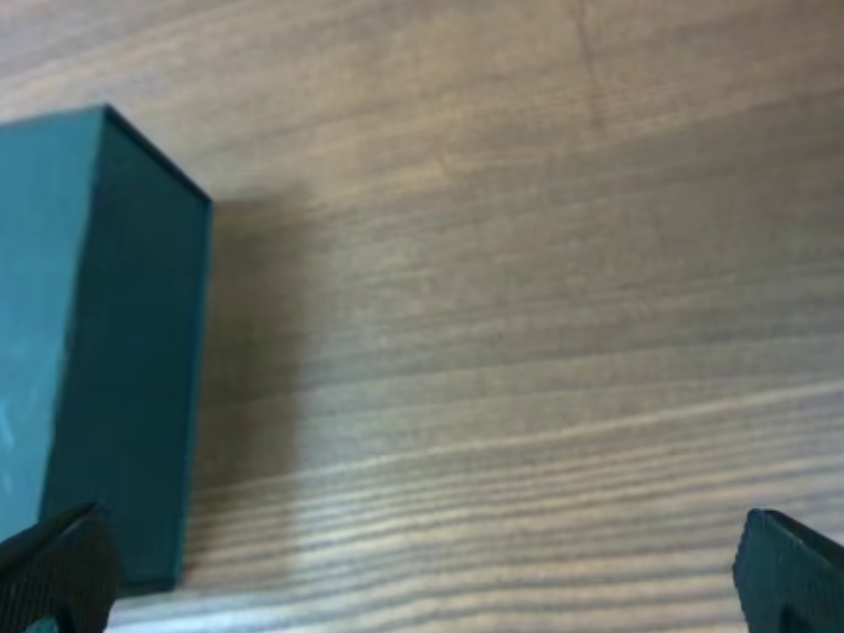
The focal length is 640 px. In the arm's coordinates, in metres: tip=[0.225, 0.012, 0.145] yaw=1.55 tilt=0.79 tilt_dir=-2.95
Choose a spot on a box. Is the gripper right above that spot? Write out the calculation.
Box: pixel (6, 242)
Going straight down, the gripper lands at: (517, 533)
Gap right in the image ≈ -0.177 m
Gap up in the image ≈ 0.100 m
Image right, in the arm's axes = (cos(yaw), sin(yaw)) = (cos(1.55), sin(1.55)) = (0.021, 1.000)
Image up, in the arm's axes = (-sin(yaw), cos(yaw)) = (-1.000, 0.021)
Move = gap right * image right + gap up * image up = -0.177 * (0.021, 1.000) + 0.100 * (-1.000, 0.021) = (-0.104, -0.175) m
Target = tip + move = (0.225, 0.012) + (-0.104, -0.175) = (0.121, -0.163) m
Distance to move = sqrt((-0.104)^2 + (-0.175)^2) = 0.204 m
Lined up (within 0.02 m)? 0.204 >= 0.02, so no
